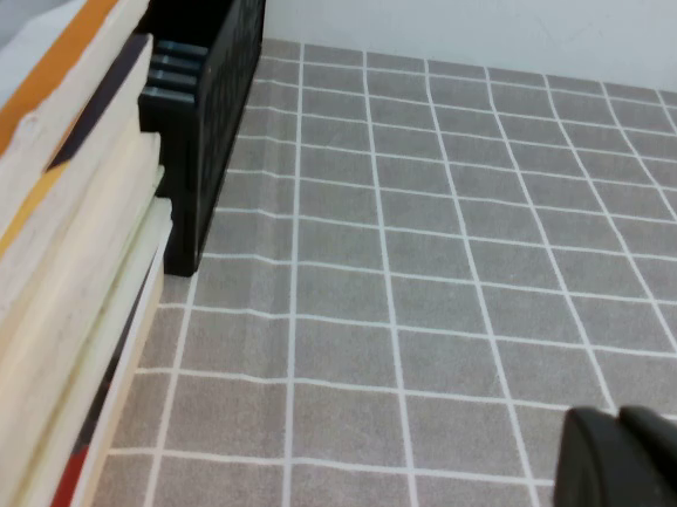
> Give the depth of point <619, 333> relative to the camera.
roughly 370mm
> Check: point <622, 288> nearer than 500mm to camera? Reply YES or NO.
YES
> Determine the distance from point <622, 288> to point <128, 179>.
roughly 280mm
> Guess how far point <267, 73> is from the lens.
roughly 525mm
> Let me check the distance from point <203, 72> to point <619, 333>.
roughly 244mm
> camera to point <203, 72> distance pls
roughly 307mm
